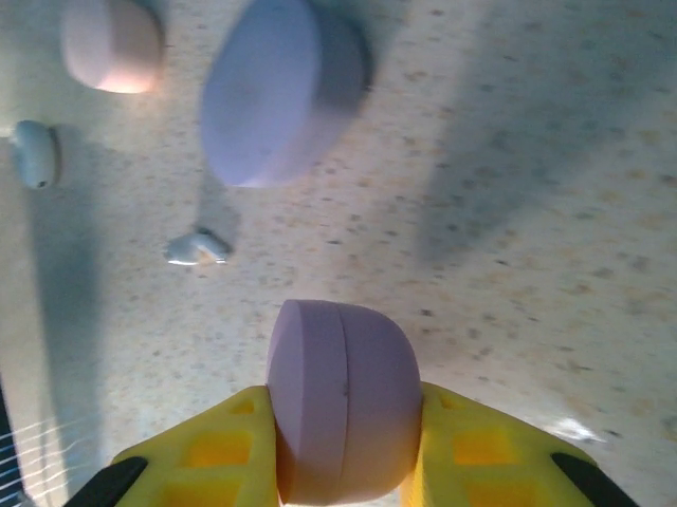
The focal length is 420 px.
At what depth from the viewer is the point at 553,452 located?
6.4 centimetres

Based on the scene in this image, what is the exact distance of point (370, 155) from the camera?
12.1 cm

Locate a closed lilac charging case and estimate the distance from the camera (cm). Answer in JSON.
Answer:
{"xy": [345, 407], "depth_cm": 7.3}

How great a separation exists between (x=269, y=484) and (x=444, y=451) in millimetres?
29

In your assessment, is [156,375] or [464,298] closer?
[464,298]

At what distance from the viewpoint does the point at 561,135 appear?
88 millimetres

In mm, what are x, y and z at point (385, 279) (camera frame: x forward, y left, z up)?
(124, -14, -6)

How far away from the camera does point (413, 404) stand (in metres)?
0.079

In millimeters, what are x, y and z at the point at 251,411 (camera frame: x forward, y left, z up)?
(80, 17, -30)

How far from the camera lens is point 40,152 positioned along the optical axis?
0.950 ft

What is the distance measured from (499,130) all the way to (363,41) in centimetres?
4.9

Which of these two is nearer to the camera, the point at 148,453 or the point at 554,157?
the point at 148,453

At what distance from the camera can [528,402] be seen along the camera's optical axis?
10.1 centimetres

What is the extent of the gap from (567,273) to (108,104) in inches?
9.81

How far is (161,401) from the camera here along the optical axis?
0.800 ft

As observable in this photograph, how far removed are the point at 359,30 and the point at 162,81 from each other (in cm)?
11.7

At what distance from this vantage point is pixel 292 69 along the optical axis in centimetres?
10.2

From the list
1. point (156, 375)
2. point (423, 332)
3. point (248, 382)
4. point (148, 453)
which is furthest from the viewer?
point (156, 375)
